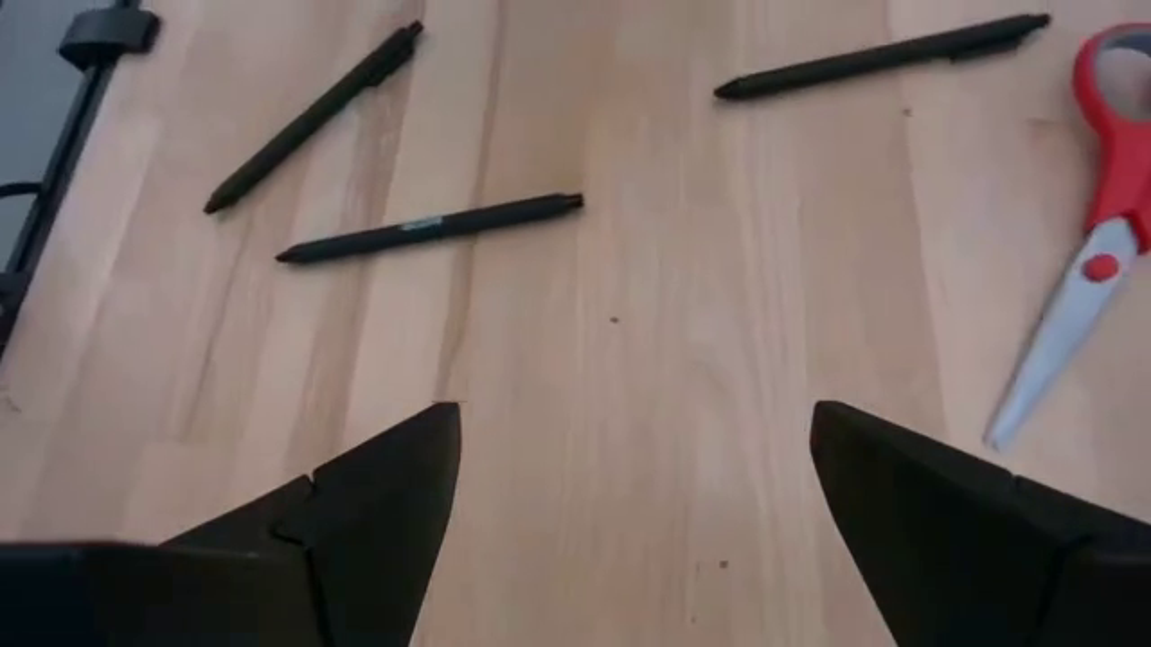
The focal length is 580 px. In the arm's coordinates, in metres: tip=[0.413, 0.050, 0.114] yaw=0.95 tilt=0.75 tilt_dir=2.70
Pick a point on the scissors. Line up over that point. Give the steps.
Scissors: at (1117, 114)
Going straight down, the gripper lands at: (659, 491)
Offset right in the image ≈ 0.188 m
Offset up in the image ≈ 0.141 m
Image right, in the arm's axes = (cos(yaw), sin(yaw)) = (cos(0.95), sin(0.95)) = (0.582, 0.813)
Image up, in the arm's axes = (-sin(yaw), cos(yaw)) = (-0.813, 0.582)
Move = offset right × image right + offset up × image up = 0.188 × (0.582, 0.813) + 0.141 × (-0.813, 0.582) = (-0.005, 0.235) m
Goal = tip + move = (0.413, 0.050) + (-0.005, 0.235) = (0.408, 0.285) m
Distance to move = √((-0.005)² + 0.235²) = 0.235 m
Lined up to begin with (within 0.02 m)? 0.235 ≥ 0.02, so no
